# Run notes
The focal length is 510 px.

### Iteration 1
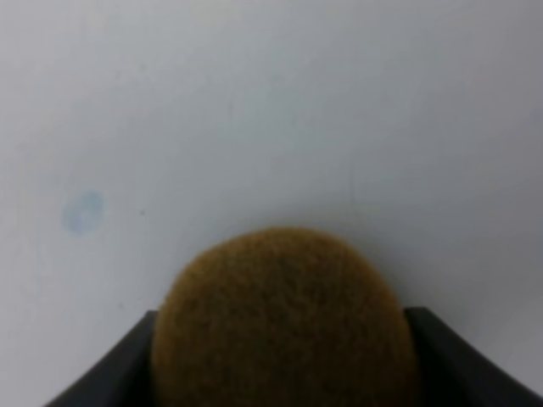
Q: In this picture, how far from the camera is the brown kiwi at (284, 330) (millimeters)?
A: Approximately 92 mm
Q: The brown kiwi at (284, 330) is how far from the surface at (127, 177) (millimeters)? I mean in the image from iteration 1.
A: Approximately 54 mm

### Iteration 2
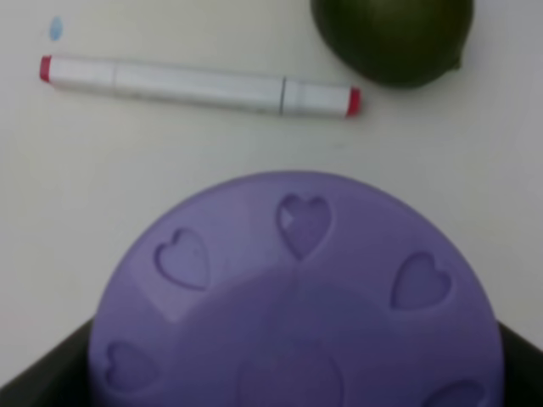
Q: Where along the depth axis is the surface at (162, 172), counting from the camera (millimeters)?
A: Approximately 255 mm
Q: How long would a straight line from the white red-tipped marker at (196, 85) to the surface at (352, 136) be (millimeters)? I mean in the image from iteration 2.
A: Approximately 81 mm
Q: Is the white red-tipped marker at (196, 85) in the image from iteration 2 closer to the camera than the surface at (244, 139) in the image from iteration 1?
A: No
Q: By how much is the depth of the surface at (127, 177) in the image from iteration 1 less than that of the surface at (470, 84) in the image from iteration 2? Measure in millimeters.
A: 137 mm
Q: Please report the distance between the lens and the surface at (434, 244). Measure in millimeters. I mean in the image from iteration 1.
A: Approximately 124 mm
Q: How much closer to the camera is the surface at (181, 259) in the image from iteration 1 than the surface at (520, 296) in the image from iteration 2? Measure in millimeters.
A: 126 mm
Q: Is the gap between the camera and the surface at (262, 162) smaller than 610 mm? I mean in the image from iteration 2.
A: Yes
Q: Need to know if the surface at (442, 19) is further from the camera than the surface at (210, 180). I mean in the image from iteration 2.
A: No
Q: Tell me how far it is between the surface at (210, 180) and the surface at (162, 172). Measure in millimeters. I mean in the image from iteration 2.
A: Approximately 24 mm
